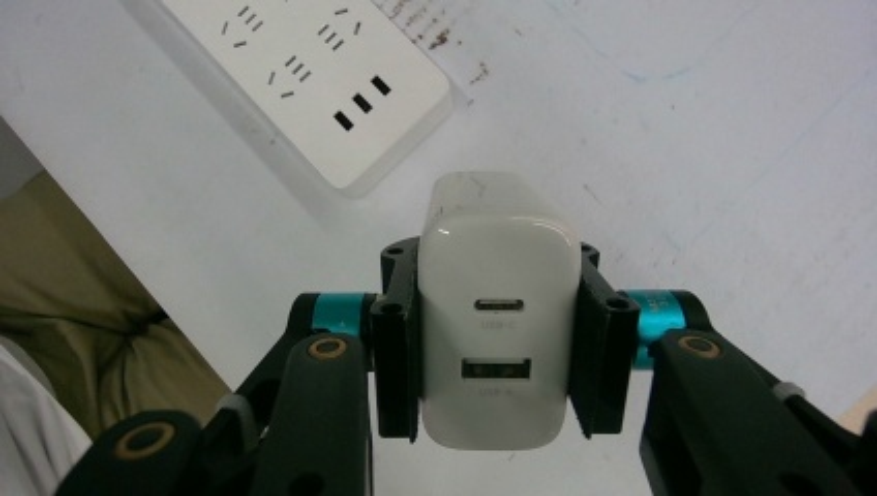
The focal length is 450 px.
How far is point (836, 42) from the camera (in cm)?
25.3
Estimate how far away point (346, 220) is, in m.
0.270
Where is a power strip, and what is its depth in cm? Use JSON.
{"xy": [342, 83], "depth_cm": 24.6}
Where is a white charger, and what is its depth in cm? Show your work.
Location: (501, 249)
Edge pixels: (422, 311), (573, 311)
Span in pixels = 573 - 422 = 151 px
Real span ~ 2.9 cm
Depth = focal length * real span / span in pixels = 450 * 2.9 / 151 = 8.6 cm
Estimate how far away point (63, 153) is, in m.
0.288
